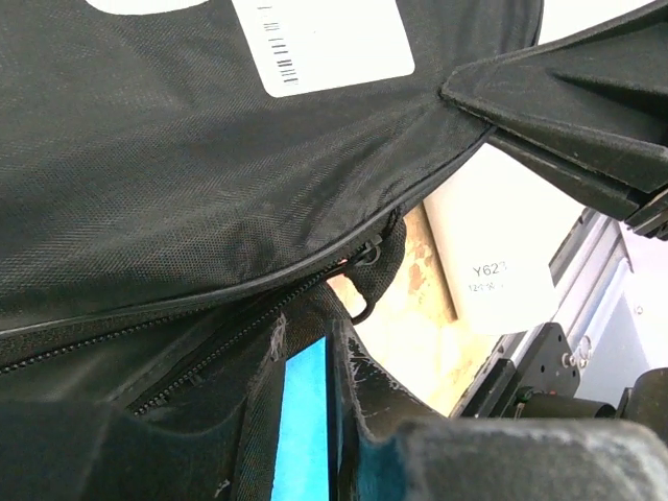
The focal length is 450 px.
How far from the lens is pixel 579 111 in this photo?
0.489 ft

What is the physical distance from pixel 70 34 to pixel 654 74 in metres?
0.175

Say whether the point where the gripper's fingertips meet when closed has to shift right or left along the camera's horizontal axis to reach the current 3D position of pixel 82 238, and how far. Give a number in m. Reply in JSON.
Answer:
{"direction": "left", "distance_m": 0.053}

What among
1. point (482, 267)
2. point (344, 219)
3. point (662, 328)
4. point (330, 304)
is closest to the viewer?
point (344, 219)

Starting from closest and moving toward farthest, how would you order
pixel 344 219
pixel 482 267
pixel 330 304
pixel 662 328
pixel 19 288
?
pixel 19 288, pixel 344 219, pixel 330 304, pixel 482 267, pixel 662 328

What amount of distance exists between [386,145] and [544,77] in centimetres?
6.1

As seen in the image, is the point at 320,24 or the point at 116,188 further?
the point at 320,24

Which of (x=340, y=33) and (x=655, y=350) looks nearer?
(x=340, y=33)

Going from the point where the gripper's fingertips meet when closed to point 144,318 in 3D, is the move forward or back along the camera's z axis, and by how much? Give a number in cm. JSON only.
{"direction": "back", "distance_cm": 3.2}

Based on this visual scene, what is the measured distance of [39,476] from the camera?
3.1cm

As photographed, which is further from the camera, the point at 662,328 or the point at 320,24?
the point at 662,328

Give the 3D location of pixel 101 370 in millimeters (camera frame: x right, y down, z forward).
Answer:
(-68, 35, 131)

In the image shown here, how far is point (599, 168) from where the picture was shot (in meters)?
0.147

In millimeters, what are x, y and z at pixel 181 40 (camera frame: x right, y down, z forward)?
(-43, -59, 127)

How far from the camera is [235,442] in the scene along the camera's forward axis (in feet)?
0.217

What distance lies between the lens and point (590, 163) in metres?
0.147

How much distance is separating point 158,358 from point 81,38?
9.2 centimetres

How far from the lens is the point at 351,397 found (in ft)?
0.283

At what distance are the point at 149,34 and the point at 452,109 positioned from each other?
4.04 inches

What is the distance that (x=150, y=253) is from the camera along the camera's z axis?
4.37 inches

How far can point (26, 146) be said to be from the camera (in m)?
0.104

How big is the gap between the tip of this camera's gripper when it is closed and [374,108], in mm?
78

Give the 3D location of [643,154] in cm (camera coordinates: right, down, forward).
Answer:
(9.1, -2.8, 12.9)

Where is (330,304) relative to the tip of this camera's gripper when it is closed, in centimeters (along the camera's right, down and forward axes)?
(0.5, -0.7, 1.7)

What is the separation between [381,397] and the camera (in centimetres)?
8.6

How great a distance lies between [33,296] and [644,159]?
0.166 m

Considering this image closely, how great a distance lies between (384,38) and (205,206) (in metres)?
0.089
